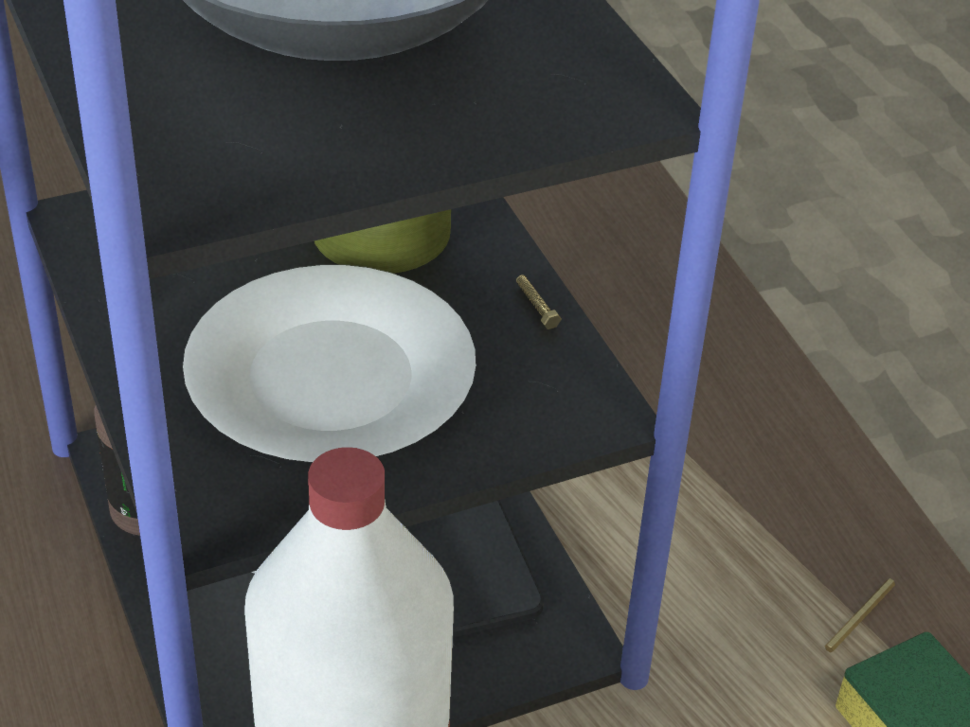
- Between the bolt near 540,305 and the plate near 329,362, what's the distance (centimetres)?
- Around 11.8 cm
- Between the surface at 318,85 and the surface at 57,446, what's the distance (centimetres)?
- Around 44.0 cm
- Between the surface at 248,465 and the surface at 556,359, what's the distance (centimetres)?
- Around 17.2 cm
- Between the surface at 700,342 and the surface at 66,79, what's the distance (centimetres)?
- Around 31.0 cm
- How far into the scene is the plate near 329,362, counting from the camera (centimetres)?
- Around 89.9 cm
- distance camera the bolt near 540,305
In centimetres, please.
- Around 93.3 cm
